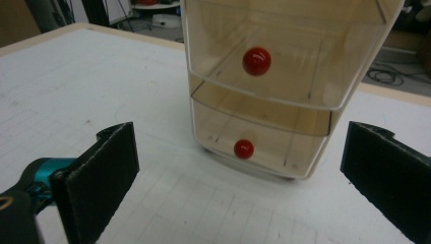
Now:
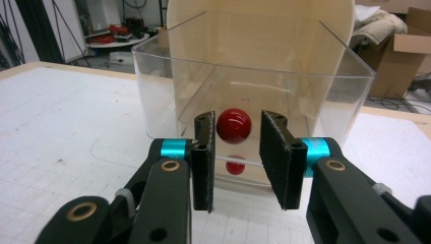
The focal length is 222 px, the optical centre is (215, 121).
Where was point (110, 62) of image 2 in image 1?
[152, 25]
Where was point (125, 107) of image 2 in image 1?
[153, 74]
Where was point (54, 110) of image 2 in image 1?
[89, 72]
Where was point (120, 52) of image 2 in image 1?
[163, 14]
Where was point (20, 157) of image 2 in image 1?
[57, 114]
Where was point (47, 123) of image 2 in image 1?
[81, 85]
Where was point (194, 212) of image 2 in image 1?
[201, 187]
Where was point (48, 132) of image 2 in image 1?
[81, 93]
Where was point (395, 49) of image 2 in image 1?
out of view
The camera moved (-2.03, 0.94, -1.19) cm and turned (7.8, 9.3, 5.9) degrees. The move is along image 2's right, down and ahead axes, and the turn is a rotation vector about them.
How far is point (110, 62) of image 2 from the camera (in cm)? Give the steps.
Match in image 1: (152, 25)
Lens distortion: small
Corrected for the turn = (152, 25) rotated by (-7.8, -9.3, -5.9) degrees = (107, 63)
Disparity in x = 107 - 110 = -3 px, too small to triangulate
Estimated depth ≈ 231.8 cm
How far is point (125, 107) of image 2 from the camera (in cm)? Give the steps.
Match in image 1: (153, 74)
Lens distortion: small
Corrected for the turn = (153, 74) rotated by (-7.8, -9.3, -5.9) degrees = (110, 112)
Disparity in x = 110 - 125 = -15 px
Pixels from centre = 110 - 215 = -105 px
Depth = (focal length · move right - pixels from centre · move ahead) / disparity = (222 · (-2.03) - (-105) · (-1.19)) / (-15) = (-450.66 - 124.95) / (-15) = -575.61 / (-15) = 38.4 cm
